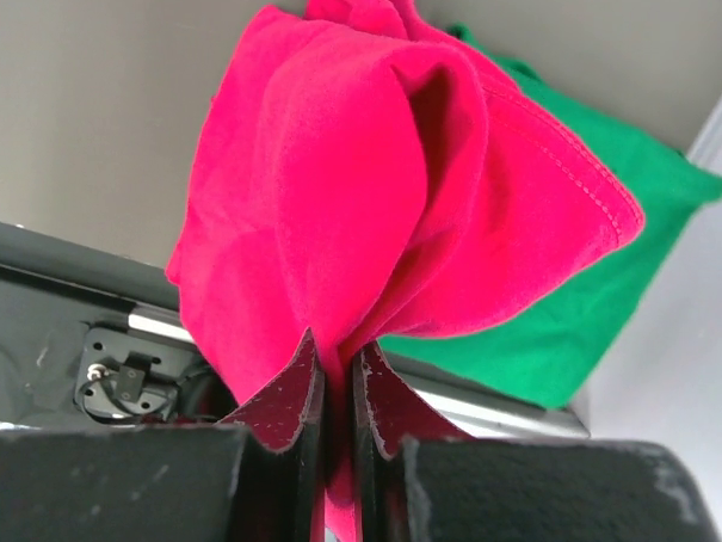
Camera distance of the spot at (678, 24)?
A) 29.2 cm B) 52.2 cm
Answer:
A) 29.2 cm
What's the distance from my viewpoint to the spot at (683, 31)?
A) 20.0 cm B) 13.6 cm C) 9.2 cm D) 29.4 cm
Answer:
D) 29.4 cm
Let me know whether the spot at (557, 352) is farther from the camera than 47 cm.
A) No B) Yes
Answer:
A) No
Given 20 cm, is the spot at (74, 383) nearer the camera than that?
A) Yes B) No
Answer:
B) No
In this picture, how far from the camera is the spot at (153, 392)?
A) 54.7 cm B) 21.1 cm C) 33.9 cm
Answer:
C) 33.9 cm
